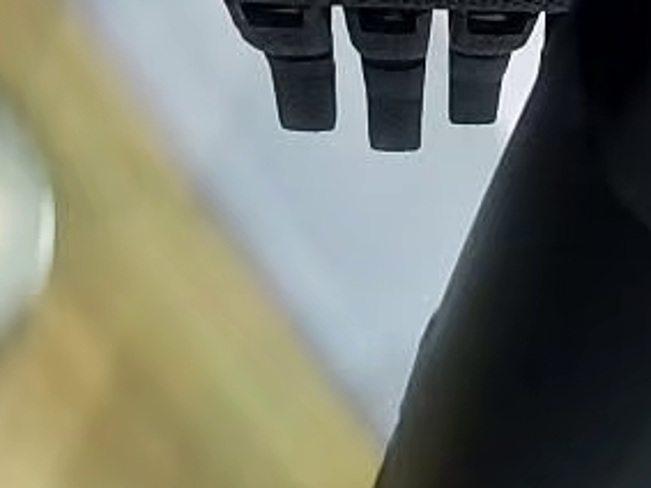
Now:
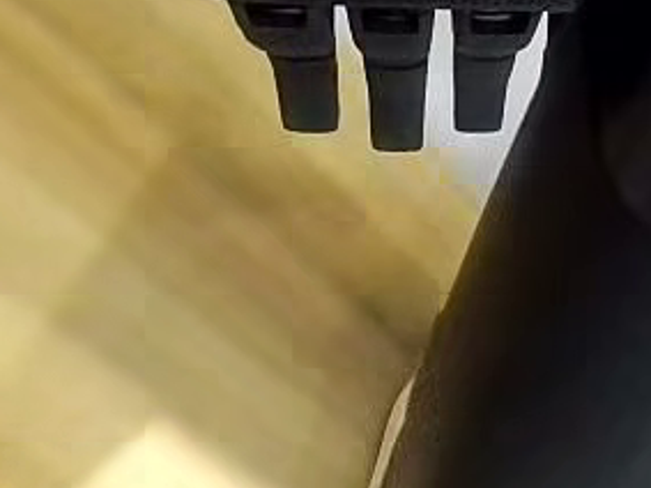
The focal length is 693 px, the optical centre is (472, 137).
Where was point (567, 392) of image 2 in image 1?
on the gripper
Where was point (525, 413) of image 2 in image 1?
on the gripper
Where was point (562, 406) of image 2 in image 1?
on the gripper
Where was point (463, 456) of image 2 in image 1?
on the gripper
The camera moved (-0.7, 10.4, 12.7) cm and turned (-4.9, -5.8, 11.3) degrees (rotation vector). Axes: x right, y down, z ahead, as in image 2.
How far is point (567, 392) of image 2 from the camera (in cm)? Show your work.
Match in image 1: it moves with the camera, so can't triangulate
Depth ≈ 6.4 cm
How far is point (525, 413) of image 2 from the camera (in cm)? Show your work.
Match in image 1: it moves with the camera, so can't triangulate
Depth ≈ 6.7 cm
